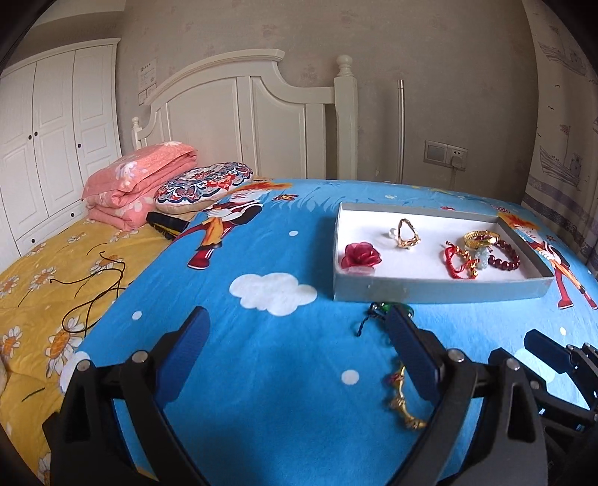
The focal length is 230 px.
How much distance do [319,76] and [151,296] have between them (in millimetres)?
928

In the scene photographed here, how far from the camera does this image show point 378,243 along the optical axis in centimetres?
28.5

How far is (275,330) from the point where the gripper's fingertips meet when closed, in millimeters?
68

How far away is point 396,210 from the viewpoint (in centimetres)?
32.2

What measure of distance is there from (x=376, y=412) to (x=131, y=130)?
7.001 feet

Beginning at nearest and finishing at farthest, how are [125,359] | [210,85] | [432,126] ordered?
[125,359], [432,126], [210,85]

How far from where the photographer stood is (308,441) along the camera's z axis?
0.341 ft

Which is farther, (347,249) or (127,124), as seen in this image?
(127,124)

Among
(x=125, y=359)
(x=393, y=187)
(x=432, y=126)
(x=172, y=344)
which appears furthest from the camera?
(x=432, y=126)

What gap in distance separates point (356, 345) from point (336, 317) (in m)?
0.034

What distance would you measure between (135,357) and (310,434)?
0.112m

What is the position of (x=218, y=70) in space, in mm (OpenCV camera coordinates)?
(-374, -827, 808)

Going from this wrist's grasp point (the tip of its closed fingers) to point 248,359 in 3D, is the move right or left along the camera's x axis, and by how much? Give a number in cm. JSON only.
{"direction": "left", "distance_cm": 3.8}

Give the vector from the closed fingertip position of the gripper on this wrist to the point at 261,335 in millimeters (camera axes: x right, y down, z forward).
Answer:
(-31, 40, 50)

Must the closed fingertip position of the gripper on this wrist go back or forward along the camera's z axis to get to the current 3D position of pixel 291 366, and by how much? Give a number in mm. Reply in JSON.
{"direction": "forward", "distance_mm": 24}

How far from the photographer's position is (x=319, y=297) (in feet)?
0.712

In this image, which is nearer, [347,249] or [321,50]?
[347,249]

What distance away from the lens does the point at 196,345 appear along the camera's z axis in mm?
92

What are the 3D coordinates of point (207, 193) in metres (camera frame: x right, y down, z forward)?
(-0.271, -0.157, 0.641)

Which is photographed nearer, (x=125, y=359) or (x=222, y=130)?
(x=125, y=359)

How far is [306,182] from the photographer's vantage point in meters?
0.502

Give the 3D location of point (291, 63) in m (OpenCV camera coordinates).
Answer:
(-0.028, -0.760, 0.740)

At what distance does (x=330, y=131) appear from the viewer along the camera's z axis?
31.66 inches

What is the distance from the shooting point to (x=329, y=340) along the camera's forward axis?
0.174 meters

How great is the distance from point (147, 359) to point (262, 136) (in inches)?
39.35

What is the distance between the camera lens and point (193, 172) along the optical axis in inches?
31.45

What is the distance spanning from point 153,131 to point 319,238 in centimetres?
150.7
